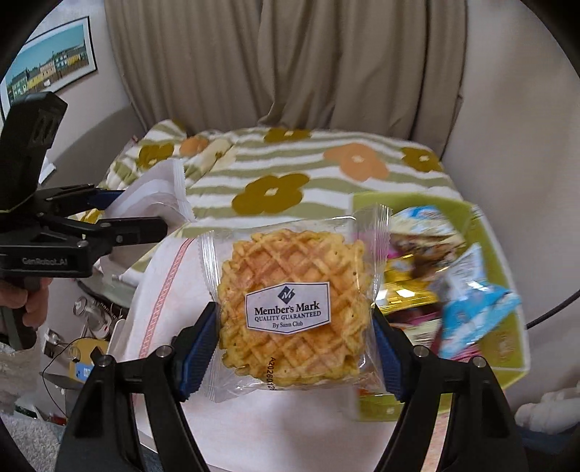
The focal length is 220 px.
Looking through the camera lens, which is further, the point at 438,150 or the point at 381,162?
the point at 438,150

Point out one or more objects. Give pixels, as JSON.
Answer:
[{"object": "green box", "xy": [488, 257]}]

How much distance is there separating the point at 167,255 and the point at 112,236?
387 millimetres

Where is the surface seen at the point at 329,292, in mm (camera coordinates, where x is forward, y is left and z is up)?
(96, -17, -20)

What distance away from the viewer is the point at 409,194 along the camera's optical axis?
33.2cm

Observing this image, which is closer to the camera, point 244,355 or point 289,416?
point 244,355

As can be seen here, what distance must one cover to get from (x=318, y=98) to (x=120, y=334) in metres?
1.408

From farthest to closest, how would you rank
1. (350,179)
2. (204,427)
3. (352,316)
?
(350,179), (204,427), (352,316)

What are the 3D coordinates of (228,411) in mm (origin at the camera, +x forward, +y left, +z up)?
(252, 93, -240)

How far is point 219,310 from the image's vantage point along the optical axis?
0.336 feet

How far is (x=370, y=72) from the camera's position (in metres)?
0.875

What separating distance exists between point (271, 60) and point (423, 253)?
1.210 m

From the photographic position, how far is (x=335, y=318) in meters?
0.092

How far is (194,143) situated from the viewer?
3.404ft

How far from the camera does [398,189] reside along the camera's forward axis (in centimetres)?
81.1

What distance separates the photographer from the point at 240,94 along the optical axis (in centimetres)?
115.3

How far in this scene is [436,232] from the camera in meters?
0.248

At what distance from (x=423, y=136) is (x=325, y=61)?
0.788 m
